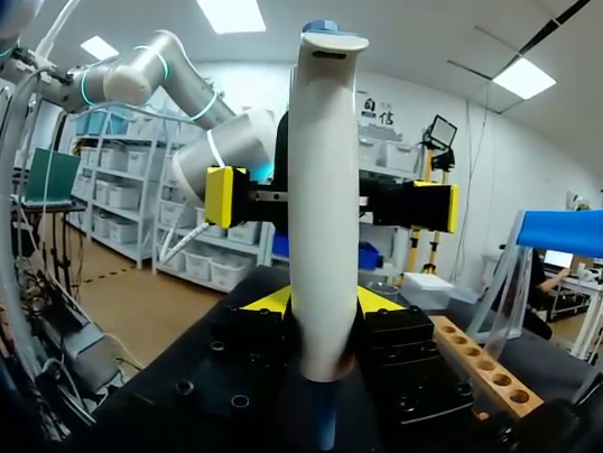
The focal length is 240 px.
Operator: I'd like the distance from the camera to the holed wooden rack near (486, 367). [m]
Robot: 0.15m
Operator: Measure how far the spot at pixel (497, 147) and the holed wooden rack near (486, 367) are from each other. [m]
Robot: 3.23m
Operator: Distance, the spot at pixel (401, 68) to the spot at pixel (163, 169)? [m]
Robot: 2.72m
Operator: Please compute the straight-line distance between the spot at pixel (275, 94) and the spot at pixel (179, 315). [m]
Robot: 2.40m
Operator: What's the depth to the spot at pixel (275, 94)? [m]
Robot: 2.38m
Operator: What's the z-distance of the spot at pixel (163, 169) from the camera? [m]
Robot: 1.99m
Operator: Order the spot at pixel (497, 147) and the spot at pixel (179, 315) by distance to the camera: which is closest?
Robot: the spot at pixel (179, 315)
Operator: Give the 3D distance separating the spot at pixel (407, 133) and the spot at pixel (397, 95). [m]
Robot: 0.48m
